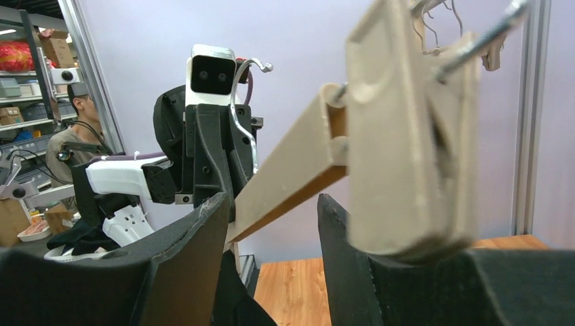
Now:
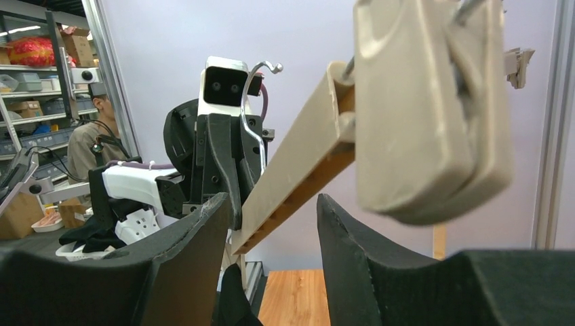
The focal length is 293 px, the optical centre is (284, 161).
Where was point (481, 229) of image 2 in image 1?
hidden
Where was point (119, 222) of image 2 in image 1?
[106, 219]
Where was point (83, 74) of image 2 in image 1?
[63, 74]
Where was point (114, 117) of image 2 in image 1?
[97, 118]
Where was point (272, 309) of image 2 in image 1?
[266, 299]
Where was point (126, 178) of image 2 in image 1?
[111, 171]
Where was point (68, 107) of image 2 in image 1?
[49, 108]
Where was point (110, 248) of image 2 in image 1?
[100, 250]
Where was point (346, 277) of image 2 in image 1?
on the gripper
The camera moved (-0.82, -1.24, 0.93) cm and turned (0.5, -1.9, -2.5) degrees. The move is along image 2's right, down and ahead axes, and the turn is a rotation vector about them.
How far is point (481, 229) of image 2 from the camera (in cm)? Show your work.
Same point in image 1: hidden, so can't triangulate
Estimated depth ≈ 73.7 cm
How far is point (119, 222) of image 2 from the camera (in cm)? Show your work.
Same point in image 1: (106, 219)
Lens distortion: small
Without the rotation = (106, 219) rotated by (-0.5, 1.9, 2.5) degrees = (116, 213)
Shift in y = 213 - 222 = -9 px, too small to triangulate
Estimated depth ≈ 52.9 cm
